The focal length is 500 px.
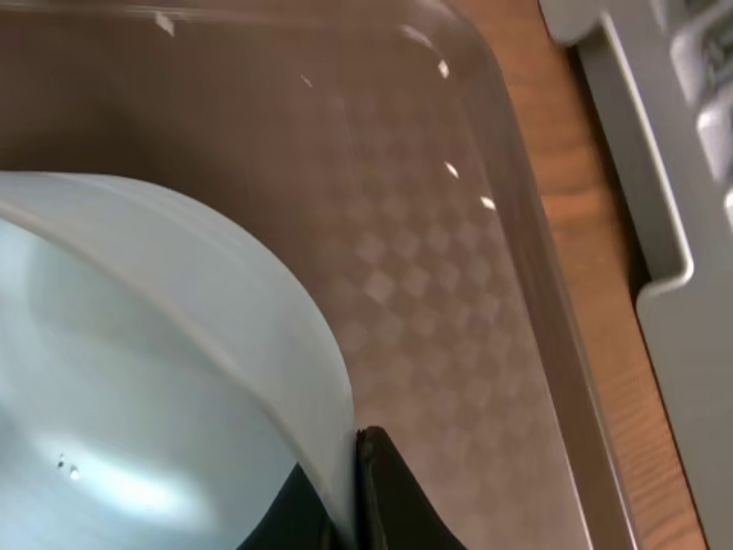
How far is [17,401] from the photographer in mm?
117

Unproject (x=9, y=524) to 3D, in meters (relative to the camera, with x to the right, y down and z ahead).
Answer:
(-0.085, 0.059, 0.113)

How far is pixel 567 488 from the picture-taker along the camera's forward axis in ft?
0.758

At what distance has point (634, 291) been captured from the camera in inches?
11.12

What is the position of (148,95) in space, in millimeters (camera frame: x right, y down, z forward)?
(-88, -72, 195)

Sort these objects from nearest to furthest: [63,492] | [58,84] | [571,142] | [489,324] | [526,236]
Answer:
1. [63,492]
2. [58,84]
3. [489,324]
4. [526,236]
5. [571,142]

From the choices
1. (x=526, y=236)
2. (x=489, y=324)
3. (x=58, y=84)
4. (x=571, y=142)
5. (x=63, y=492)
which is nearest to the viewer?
(x=63, y=492)

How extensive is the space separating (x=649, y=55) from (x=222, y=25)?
8.40 inches

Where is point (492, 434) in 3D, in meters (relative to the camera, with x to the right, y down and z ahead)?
(0.056, 0.071, 0.222)

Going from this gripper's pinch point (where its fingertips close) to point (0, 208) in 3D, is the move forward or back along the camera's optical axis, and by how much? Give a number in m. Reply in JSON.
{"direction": "back", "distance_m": 0.035}

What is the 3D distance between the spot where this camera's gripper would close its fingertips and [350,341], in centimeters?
11.0

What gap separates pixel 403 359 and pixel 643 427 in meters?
0.142

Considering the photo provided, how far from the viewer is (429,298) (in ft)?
0.738

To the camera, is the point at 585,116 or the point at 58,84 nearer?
the point at 58,84

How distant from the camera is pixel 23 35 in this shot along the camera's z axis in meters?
0.182

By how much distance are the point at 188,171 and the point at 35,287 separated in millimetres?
95

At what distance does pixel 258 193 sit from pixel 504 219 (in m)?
0.124

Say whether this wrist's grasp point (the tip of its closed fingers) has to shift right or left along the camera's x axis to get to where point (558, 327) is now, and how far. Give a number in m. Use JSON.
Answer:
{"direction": "right", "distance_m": 0.099}

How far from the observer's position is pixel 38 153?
17.4cm

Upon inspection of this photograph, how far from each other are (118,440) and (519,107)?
256 mm

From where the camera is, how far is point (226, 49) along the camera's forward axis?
0.702 feet

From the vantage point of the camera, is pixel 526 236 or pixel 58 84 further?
pixel 526 236

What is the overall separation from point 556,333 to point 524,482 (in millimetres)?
71

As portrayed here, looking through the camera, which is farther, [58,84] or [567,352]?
[567,352]

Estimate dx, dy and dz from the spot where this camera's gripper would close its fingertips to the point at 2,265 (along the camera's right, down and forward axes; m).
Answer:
(-0.077, -0.036, 0.012)

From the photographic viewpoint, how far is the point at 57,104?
0.180 m

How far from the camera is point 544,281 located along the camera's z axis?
0.824ft
